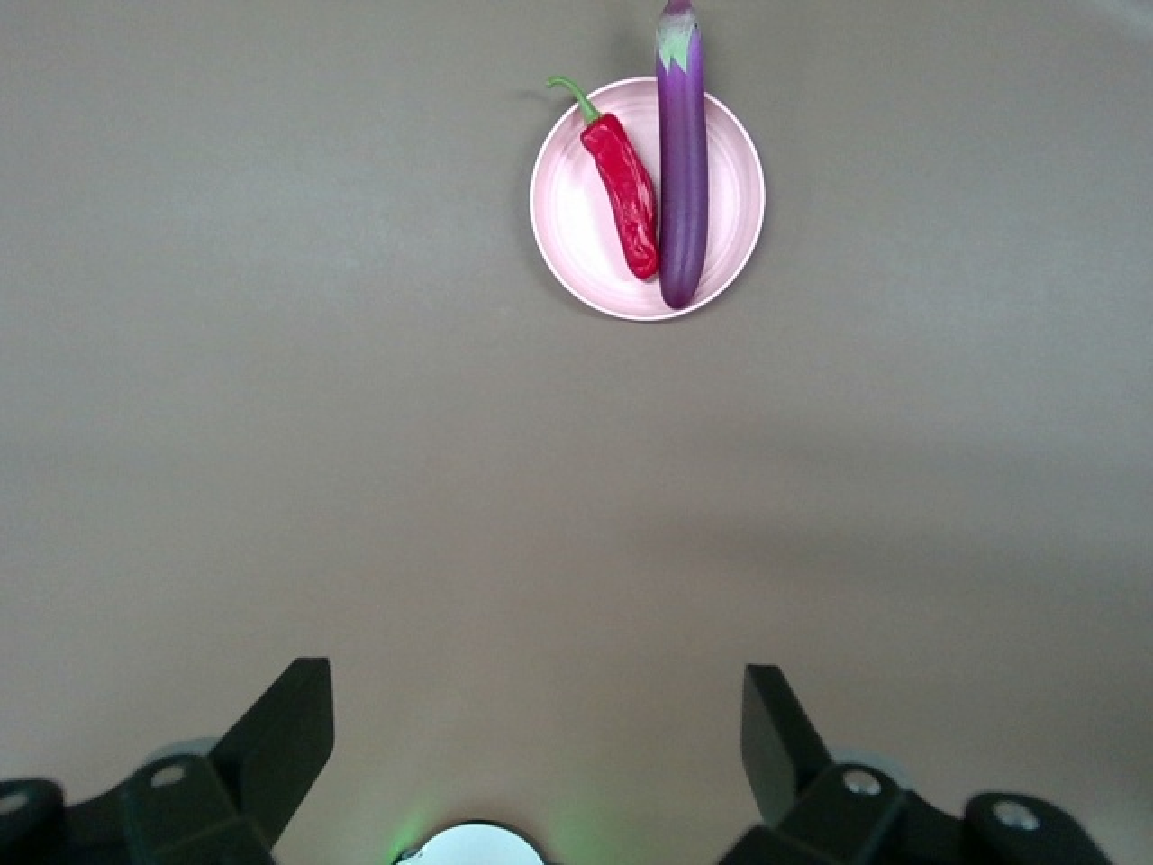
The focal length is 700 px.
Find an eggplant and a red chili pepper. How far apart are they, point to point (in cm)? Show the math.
Eggplant: pixel (678, 31), depth: about 52.2 cm
Red chili pepper: pixel (626, 179), depth: about 57.2 cm
Offset in the image plane: about 10.0 cm
Depth offset = 57.2 - 52.2 = 5.0 cm
Straight-line distance = sqrt(offset in the image plane^2 + depth offset^2) = sqrt(10.0^2 + 5.0^2) = 11.2 cm
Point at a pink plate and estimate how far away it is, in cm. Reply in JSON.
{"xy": [573, 229], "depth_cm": 60.8}
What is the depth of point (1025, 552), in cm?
65.8
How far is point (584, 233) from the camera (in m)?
0.610
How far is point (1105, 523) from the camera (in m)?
0.653
